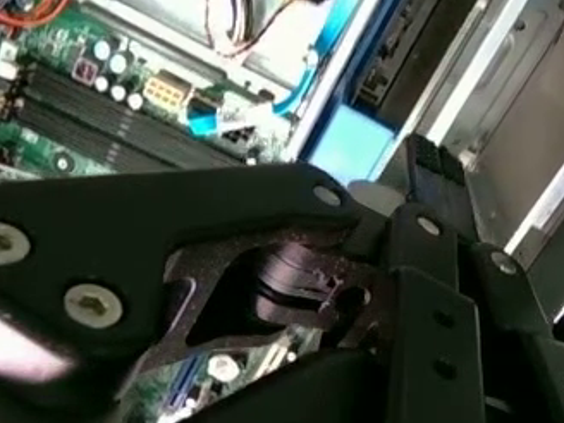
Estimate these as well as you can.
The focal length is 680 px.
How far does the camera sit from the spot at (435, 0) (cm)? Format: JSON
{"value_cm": 20.5}

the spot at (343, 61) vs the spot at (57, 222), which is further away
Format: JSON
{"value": "spot at (343, 61)"}

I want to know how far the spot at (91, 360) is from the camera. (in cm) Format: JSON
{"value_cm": 7.1}

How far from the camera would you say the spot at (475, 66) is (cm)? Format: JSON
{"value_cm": 21.1}

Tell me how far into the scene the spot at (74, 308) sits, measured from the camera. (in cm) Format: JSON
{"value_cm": 7.4}

